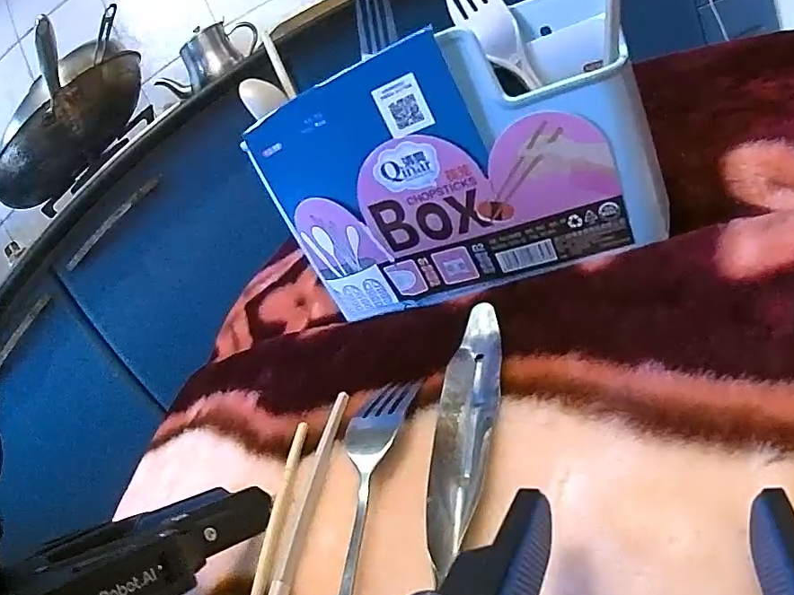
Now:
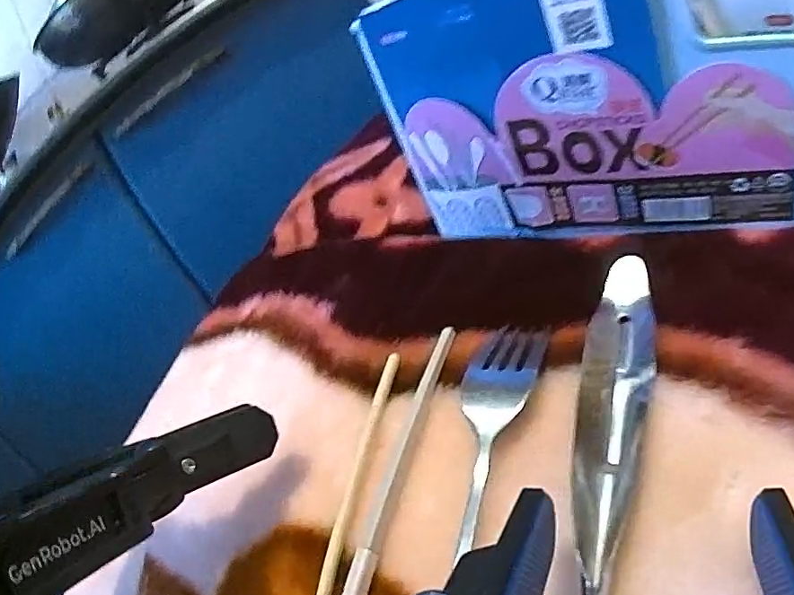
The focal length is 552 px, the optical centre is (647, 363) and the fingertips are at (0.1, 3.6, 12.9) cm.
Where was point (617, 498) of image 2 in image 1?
[467, 506]
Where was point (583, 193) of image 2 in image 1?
[444, 258]
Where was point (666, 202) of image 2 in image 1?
[515, 251]
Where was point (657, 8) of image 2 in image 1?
[464, 82]
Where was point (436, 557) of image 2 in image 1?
[333, 579]
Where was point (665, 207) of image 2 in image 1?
[515, 256]
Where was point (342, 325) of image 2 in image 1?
[266, 408]
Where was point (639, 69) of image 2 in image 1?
[460, 138]
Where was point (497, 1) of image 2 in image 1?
[341, 104]
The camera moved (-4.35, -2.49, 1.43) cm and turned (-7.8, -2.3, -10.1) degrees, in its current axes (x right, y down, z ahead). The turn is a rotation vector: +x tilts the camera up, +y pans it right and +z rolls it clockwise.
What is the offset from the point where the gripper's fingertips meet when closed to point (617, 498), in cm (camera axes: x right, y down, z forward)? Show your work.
Match in image 1: (467, 506)
Lens distortion: too large to triangulate
Estimated depth ≈ 14.4 cm
Right of the camera = (x − centre x) × depth / focal length = (617 − 647) × 14.4 / 552 = -0.8 cm
Down from the camera = (y − centre y) × depth / focal length = (498 − 363) × 14.4 / 552 = 3.5 cm
Offset = (right, down, depth) − fingertips = (-0.8, 3.5, 14.4) − (0.1, 3.6, 12.9) = (-0.9, -0.1, 1.5) cm
Between the fingers? maybe
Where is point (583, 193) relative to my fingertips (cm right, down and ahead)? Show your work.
Match in image 1: (444, 258)
Lens distortion: too large to triangulate
Estimated depth ≈ 21.3 cm
Right of the camera ≈ -2.6 cm
Down from the camera ≈ -6.8 cm
Offset = (right, down, depth) − fingertips = (-2.6, -6.8, 21.3) − (0.1, 3.6, 12.9) = (-2.7, -10.4, 8.4) cm
Between the fingers? no
